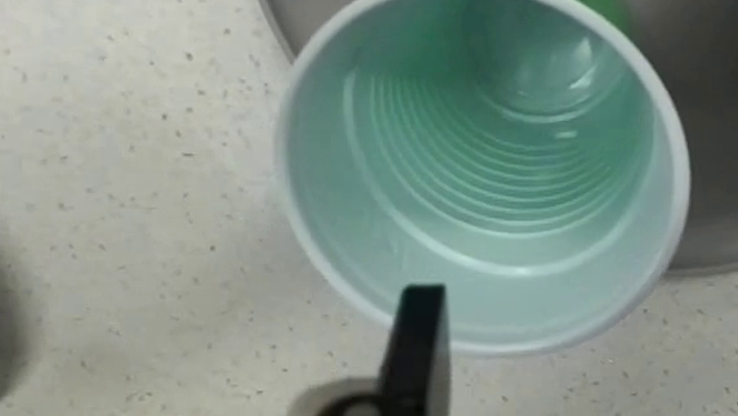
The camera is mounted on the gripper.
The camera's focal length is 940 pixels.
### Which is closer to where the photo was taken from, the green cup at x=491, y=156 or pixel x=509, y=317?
Pixel x=509, y=317, I think.

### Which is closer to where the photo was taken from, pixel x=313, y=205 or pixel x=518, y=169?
Pixel x=313, y=205, I think.

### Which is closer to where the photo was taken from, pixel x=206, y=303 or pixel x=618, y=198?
Pixel x=618, y=198, I think.

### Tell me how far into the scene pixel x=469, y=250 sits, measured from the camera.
25.2 centimetres.

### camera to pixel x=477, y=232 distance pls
Estimated at 25.8 centimetres.

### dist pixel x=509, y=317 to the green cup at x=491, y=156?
It's about 7.6 centimetres.

